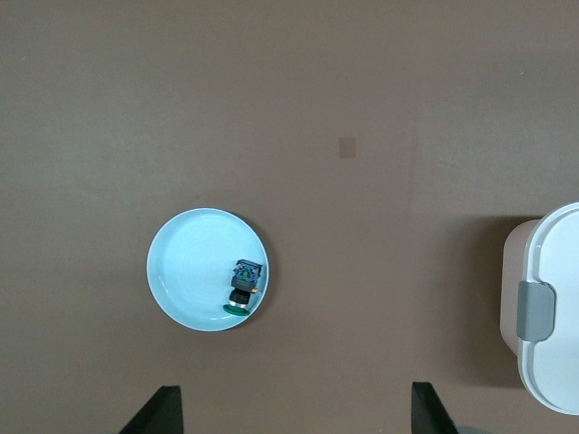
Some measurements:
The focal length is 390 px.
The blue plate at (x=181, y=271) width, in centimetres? 18.4
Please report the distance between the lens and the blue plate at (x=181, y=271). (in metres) 0.591
